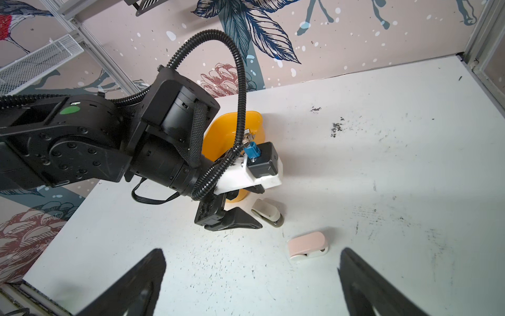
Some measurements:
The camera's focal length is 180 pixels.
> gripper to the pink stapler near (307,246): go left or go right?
right
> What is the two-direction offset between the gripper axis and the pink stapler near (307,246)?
right 9.1 cm, then down 15.8 cm
